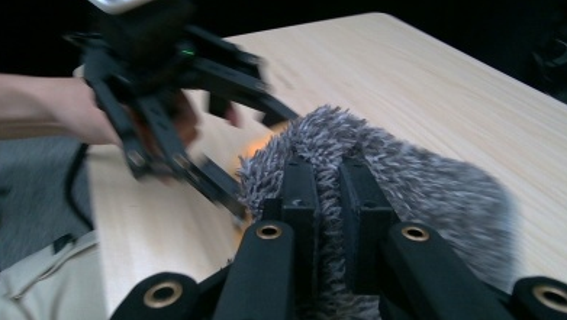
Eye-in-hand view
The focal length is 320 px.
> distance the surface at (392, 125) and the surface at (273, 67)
20.6 cm
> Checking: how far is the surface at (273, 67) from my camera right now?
48.8 cm
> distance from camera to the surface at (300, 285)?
7.6 cm
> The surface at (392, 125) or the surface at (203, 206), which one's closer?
The surface at (203, 206)
